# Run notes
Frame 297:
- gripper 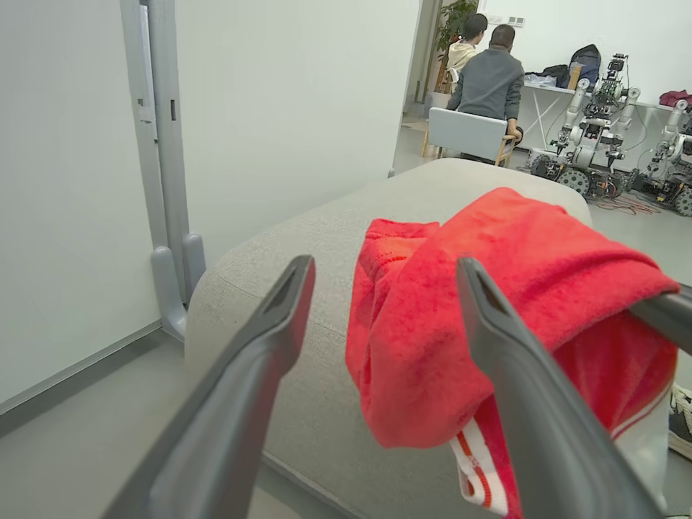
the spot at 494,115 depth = 2.67 meters
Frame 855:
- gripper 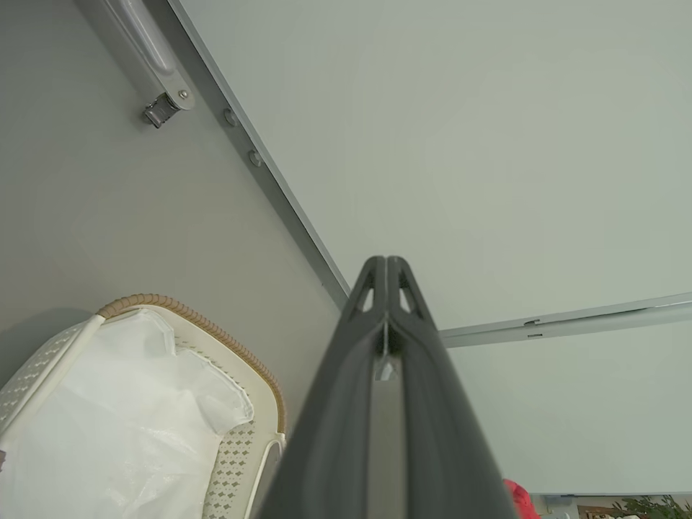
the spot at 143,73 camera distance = 0.58 meters
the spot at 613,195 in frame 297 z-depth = 2.55 meters
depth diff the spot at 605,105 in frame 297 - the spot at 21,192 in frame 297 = 1.91 meters
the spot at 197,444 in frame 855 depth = 0.49 meters
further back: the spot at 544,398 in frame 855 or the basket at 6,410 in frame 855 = the spot at 544,398 in frame 855
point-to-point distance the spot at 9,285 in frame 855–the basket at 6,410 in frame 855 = 0.15 meters
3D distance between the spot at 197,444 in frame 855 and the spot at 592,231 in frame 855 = 0.74 meters
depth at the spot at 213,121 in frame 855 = 0.69 meters
